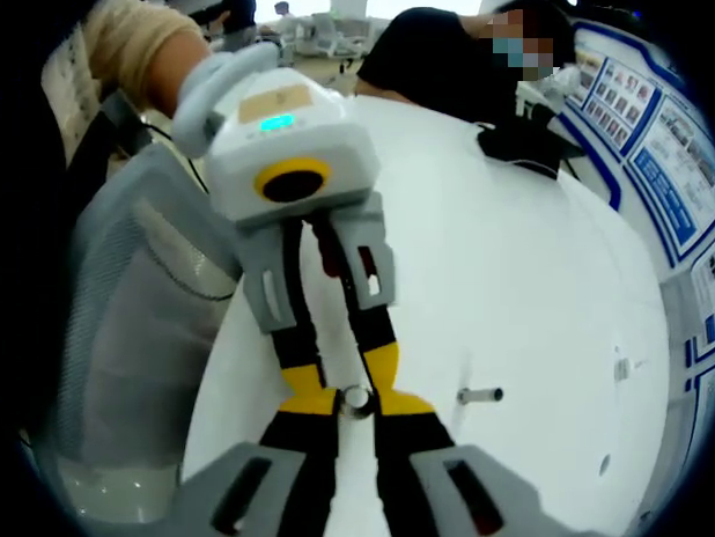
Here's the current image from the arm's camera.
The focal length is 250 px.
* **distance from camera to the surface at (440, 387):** 20cm
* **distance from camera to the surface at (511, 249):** 29cm
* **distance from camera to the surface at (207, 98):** 6cm
